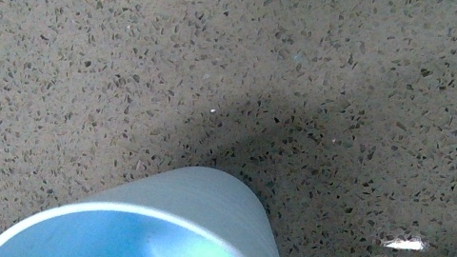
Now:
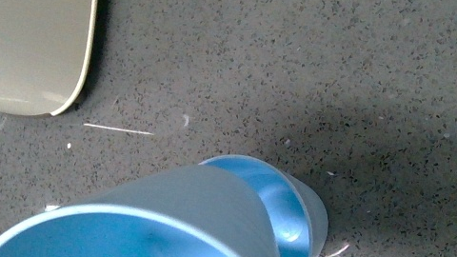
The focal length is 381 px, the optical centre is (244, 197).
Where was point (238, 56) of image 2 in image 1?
out of view
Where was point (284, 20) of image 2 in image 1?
out of view
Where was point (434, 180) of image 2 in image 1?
hidden
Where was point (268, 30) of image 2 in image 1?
out of view
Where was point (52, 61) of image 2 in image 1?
out of view
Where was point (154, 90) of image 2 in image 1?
out of view
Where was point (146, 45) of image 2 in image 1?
out of view
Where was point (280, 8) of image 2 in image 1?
out of view
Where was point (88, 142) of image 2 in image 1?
out of view
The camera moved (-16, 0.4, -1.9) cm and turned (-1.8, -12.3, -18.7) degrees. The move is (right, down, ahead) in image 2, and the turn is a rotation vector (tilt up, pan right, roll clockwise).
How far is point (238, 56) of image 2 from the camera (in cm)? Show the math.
In image 1: out of view, so can't triangulate
Depth ≈ 26.2 cm
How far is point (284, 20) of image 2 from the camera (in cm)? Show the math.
In image 1: out of view, so can't triangulate
Depth ≈ 24.7 cm
